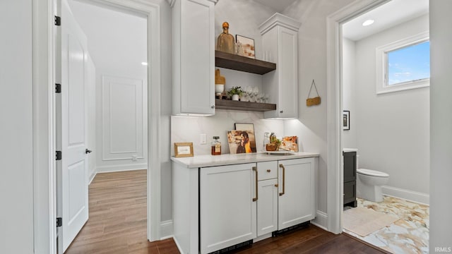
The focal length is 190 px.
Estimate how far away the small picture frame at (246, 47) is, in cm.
255.3
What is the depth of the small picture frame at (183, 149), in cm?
207.6
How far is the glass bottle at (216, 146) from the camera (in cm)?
222.5
